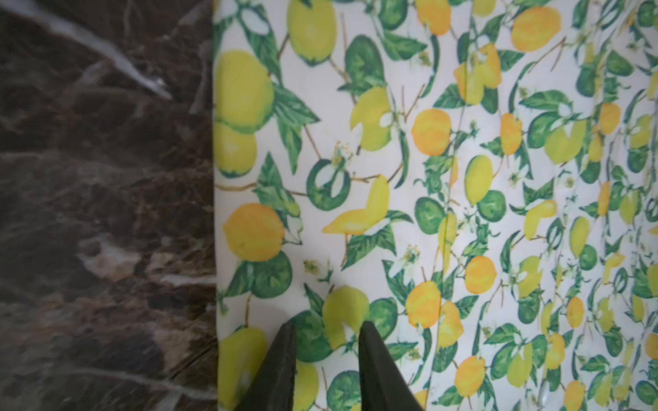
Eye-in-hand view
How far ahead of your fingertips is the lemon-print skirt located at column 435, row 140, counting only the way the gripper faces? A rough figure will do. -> The lemon-print skirt located at column 435, row 140 is 5 cm ahead.
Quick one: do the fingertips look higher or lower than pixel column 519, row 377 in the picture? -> The fingertips are higher in the picture.
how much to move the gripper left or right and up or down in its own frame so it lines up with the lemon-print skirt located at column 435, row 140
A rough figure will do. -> Move 5 cm to the right and 6 cm up.
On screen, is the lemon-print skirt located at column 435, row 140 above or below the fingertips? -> The lemon-print skirt located at column 435, row 140 appears above the fingertips in the shot.
